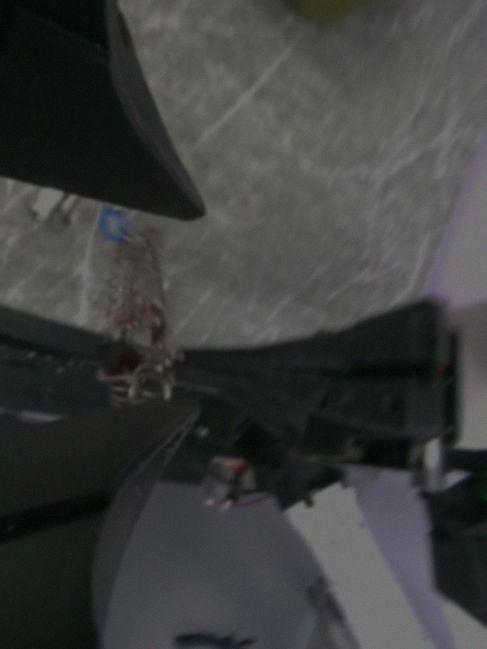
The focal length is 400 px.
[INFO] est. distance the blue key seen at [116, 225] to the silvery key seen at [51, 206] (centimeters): 6
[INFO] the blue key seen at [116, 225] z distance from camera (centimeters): 41
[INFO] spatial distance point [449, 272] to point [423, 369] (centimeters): 62
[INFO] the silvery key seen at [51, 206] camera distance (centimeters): 38
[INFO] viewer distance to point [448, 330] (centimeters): 17
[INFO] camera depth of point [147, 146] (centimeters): 9
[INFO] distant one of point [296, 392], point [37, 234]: point [37, 234]
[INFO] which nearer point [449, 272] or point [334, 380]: point [334, 380]
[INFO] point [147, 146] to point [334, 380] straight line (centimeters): 12
